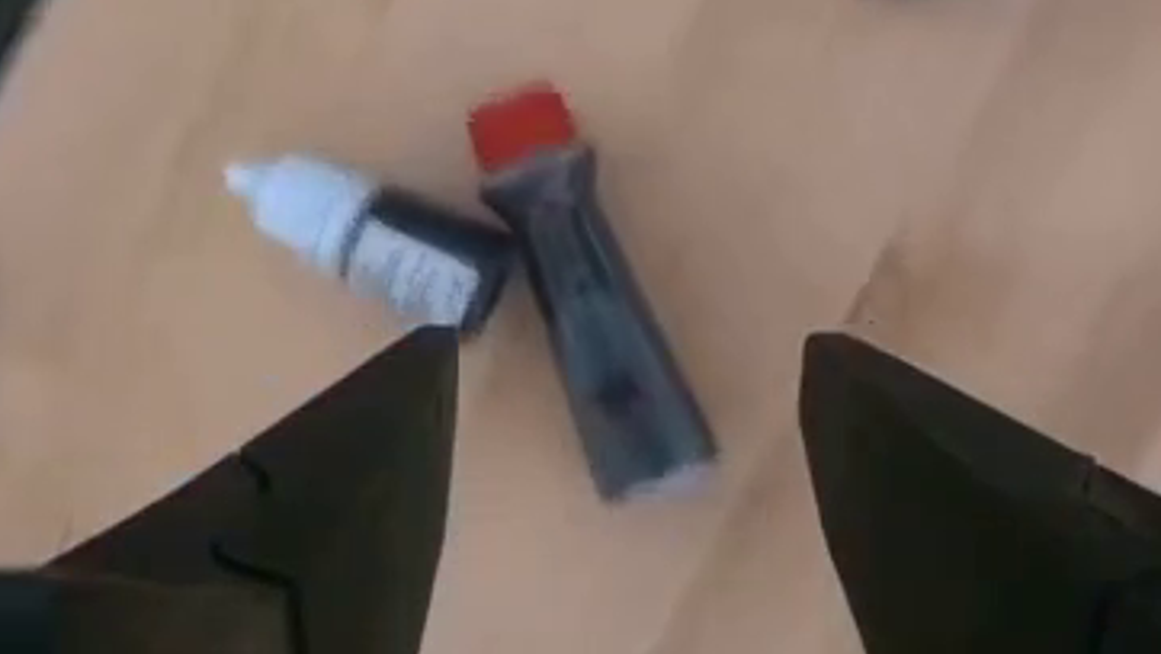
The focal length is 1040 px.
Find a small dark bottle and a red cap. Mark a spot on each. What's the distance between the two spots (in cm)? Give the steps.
Small dark bottle: pixel (643, 427), depth ≈ 15.6 cm
Red cap: pixel (521, 123), depth ≈ 16.2 cm
Difference across the image ≈ 5.0 cm
Depth difference = 16.2 - 15.6 = 0.6 cm
Total distance = √(difference across the image² + depth difference²) = √(5.0² + 0.6²) = 5.0 cm
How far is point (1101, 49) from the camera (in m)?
0.16
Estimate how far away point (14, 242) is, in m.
0.18
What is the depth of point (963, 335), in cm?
16.5
